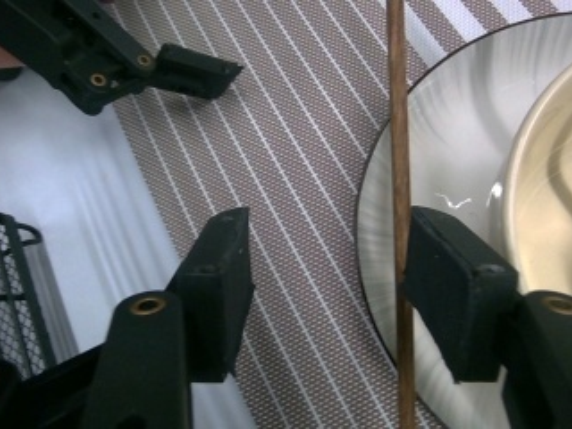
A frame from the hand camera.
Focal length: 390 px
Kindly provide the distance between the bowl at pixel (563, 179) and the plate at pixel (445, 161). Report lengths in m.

Around 0.044m.

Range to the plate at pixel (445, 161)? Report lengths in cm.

Around 16.8cm.

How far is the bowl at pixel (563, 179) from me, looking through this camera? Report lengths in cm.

Around 14.7cm.

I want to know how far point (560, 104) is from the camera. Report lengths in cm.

Around 11.3cm.

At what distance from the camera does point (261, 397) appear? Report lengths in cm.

Around 16.8cm.

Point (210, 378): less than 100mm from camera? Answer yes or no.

Yes.

